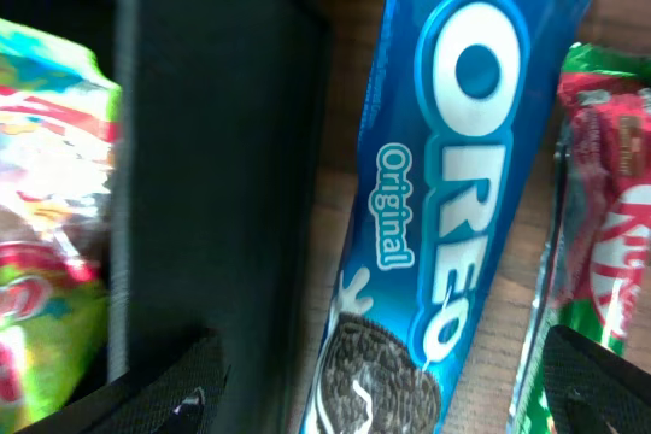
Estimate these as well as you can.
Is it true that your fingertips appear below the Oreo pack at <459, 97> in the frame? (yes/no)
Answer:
Yes.
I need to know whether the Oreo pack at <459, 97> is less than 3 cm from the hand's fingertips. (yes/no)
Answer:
No.
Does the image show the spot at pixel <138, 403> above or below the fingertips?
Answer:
Below.
